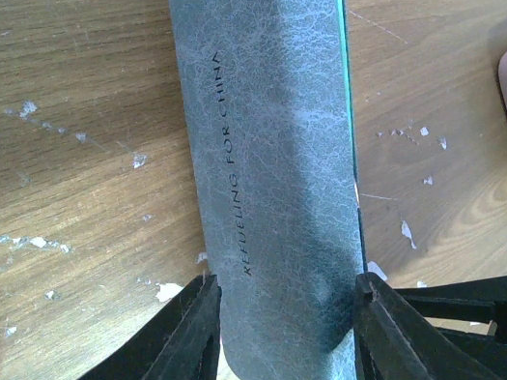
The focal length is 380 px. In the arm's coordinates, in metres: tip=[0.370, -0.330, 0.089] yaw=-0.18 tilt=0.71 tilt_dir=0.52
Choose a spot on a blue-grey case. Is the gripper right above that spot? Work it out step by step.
Blue-grey case: at (257, 9)
Where the gripper would land: (284, 298)
Offset right in the image ≈ -0.010 m
Offset up in the image ≈ 0.069 m
Image right, in the arm's axes = (cos(yaw), sin(yaw)) = (cos(-0.18), sin(-0.18)) = (0.984, -0.179)
Image up, in the arm's axes = (-sin(yaw), cos(yaw)) = (0.179, 0.984)
Move = offset right · image right + offset up · image up = -0.010 · (0.984, -0.179) + 0.069 · (0.179, 0.984) = (0.003, 0.070) m
Target = tip + move = (0.370, -0.330) + (0.003, 0.070) = (0.373, -0.260) m
Length of the move = √(0.003² + 0.070²) = 0.070 m
Lined up (within 0.02 m)? 0.070 ≥ 0.02, so no
